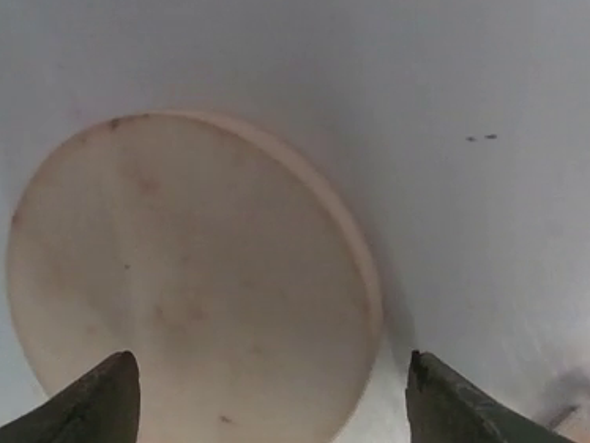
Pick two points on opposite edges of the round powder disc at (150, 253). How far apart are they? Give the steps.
Real size ≈ 9.3 cm
Edge pixels: (43, 164), (345, 416)
Size in the image = √((345 - 43)² + (416 - 164)²) = 393 px
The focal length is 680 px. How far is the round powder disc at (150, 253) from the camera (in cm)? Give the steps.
Depth = focal length × real size / size in the image = 680 × 9.3 / 393 = 16.1 cm
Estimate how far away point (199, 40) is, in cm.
14.5
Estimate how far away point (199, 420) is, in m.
0.162
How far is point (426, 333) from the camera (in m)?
0.152
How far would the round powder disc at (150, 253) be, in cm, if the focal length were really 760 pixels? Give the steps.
Depth = focal length × real size / size in the image = 760 × 9.3 / 393 = 18.0 cm
